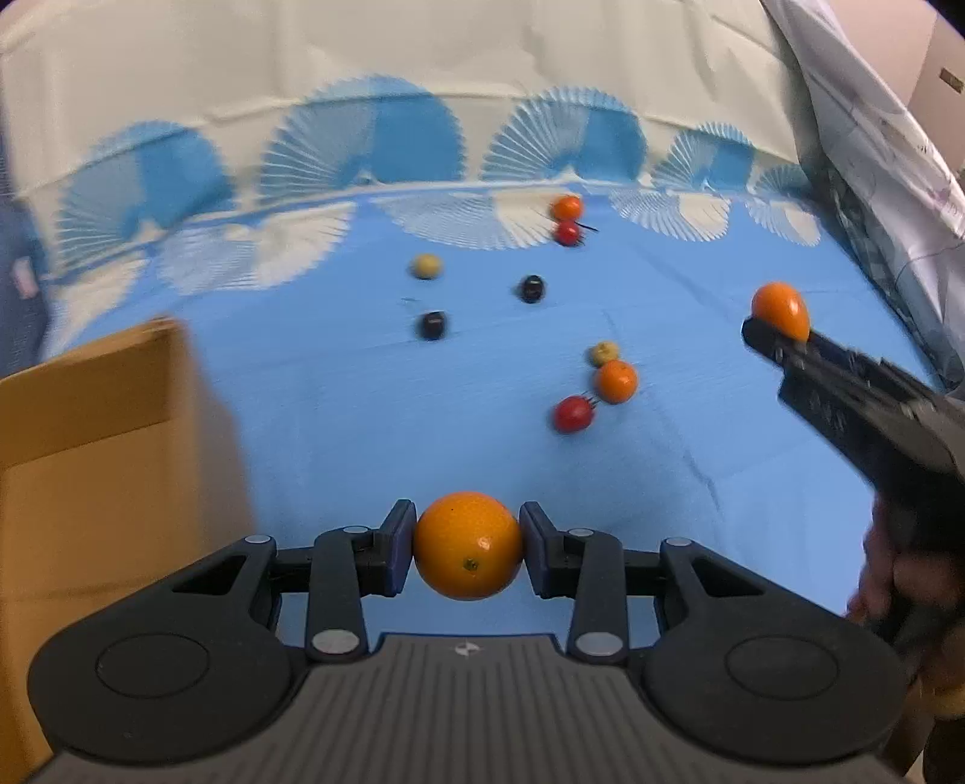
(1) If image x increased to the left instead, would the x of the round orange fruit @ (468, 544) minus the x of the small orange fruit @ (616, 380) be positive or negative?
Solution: Positive
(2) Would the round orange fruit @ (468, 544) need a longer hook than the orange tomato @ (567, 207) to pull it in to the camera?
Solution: No
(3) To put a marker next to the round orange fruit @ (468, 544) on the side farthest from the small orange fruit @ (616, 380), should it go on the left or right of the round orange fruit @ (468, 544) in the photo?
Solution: Left
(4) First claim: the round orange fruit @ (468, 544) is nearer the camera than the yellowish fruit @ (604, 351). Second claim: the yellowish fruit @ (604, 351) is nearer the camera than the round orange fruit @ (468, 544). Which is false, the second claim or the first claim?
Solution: The second claim
